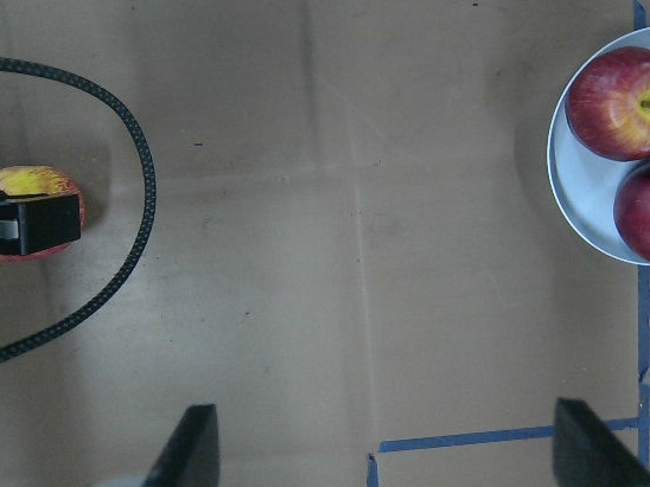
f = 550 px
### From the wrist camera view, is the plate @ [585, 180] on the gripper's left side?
no

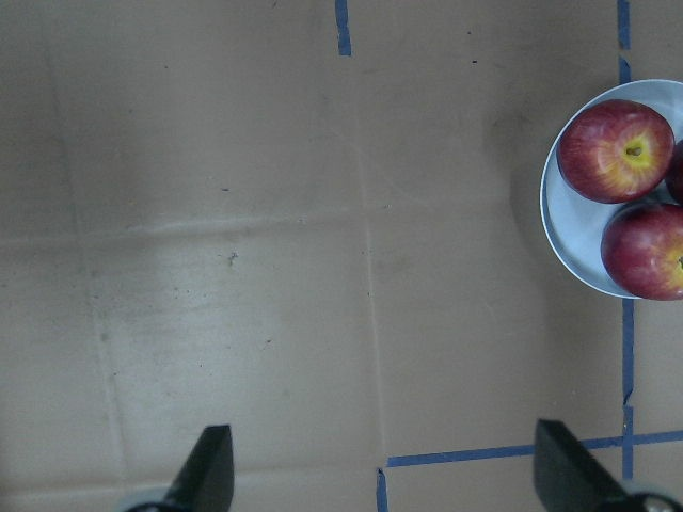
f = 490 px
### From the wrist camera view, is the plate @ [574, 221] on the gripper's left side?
no

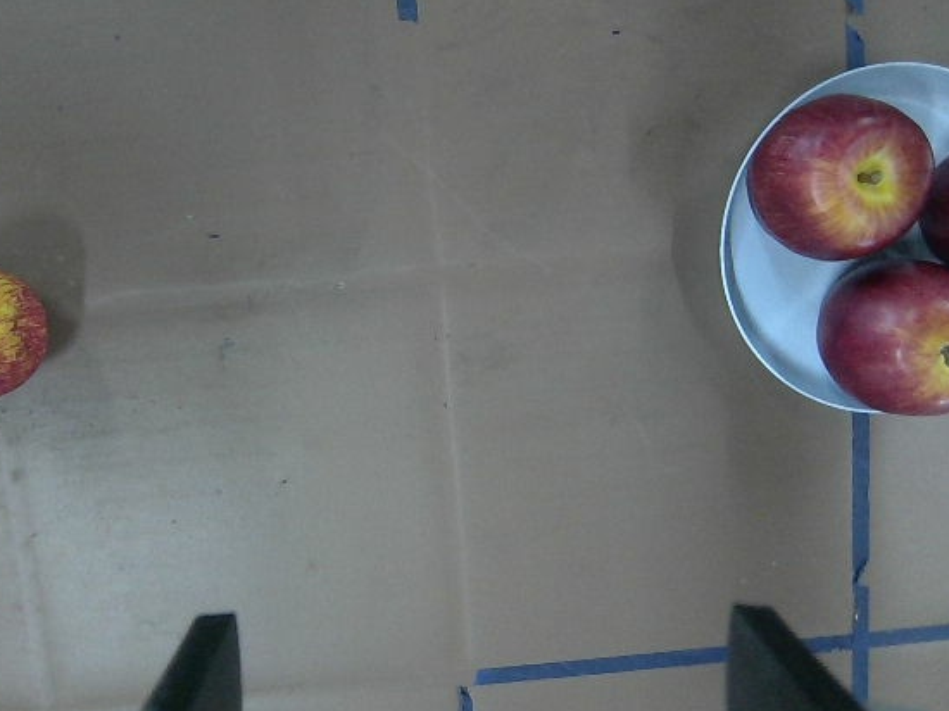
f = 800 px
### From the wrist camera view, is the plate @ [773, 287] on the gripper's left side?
no

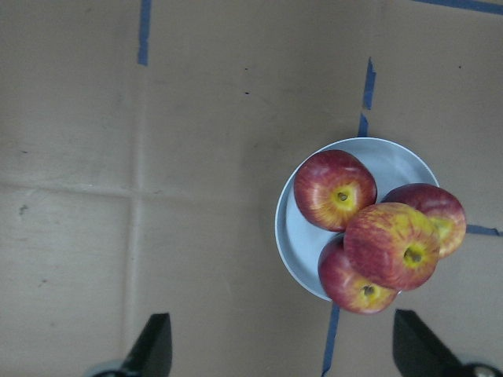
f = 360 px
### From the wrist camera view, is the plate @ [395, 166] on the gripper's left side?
no

